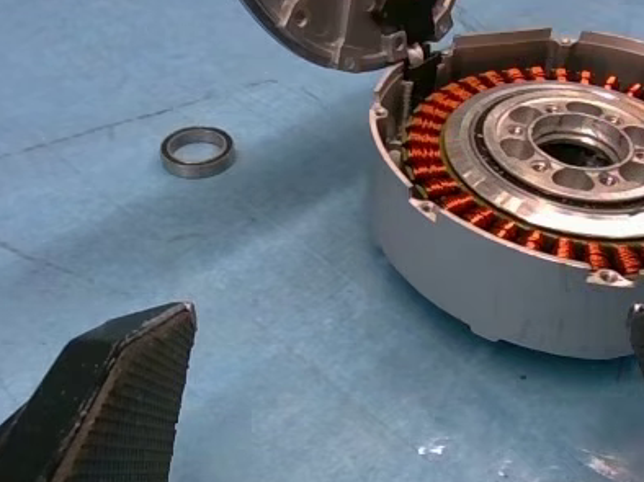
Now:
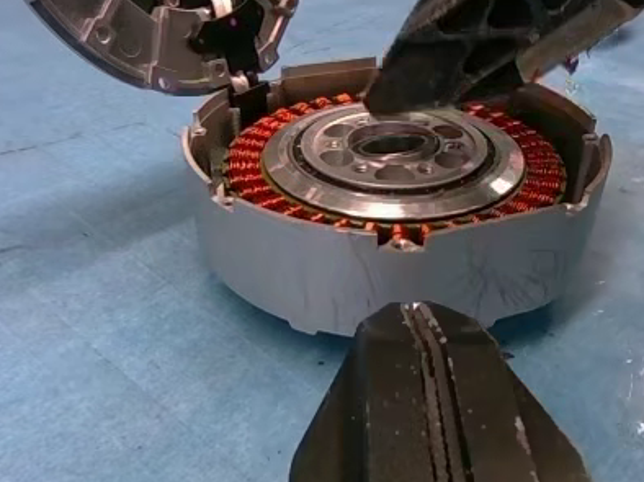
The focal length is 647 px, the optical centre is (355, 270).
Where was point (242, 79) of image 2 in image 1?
[418, 51]
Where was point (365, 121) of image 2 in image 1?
[551, 110]
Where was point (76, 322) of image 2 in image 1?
[273, 324]
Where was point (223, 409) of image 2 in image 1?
[441, 426]
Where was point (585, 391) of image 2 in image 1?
out of view
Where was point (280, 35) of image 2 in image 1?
out of view
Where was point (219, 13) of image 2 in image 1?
out of view
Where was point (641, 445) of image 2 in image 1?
out of view
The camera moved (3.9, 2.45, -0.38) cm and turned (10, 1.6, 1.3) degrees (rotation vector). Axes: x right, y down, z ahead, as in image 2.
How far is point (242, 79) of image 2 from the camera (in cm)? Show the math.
In image 1: (418, 51)
Lens distortion: small
With the camera's turn undone = (418, 51) rotated by (-10, -1.6, -1.3) degrees = (394, 170)
Disparity in x = 394 - 242 = 152 px
Pixels from centre = 394 - 355 = 39 px
Depth = (focal length * move right - pixels from centre * move ahead) / disparity = (647 * 3.9 - 39 * (-0.38)) / 152 = (2523.3 - (-14.82)) / 152 = 2538.12 / 152 = 16.7 cm
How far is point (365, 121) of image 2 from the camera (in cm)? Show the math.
In image 1: (551, 110)
Lens distortion: small
With the camera's turn undone = (551, 110) rotated by (-10, -1.6, -1.3) degrees = (524, 223)
Disparity in x = 524 - 365 = 159 px
Pixels from centre = 524 - 355 = 169 px
Depth = (focal length * move right - pixels from centre * move ahead) / disparity = (647 * 3.9 - 169 * (-0.38)) / 159 = (2523.3 - (-64.22)) / 159 = 2587.52 / 159 = 16.3 cm
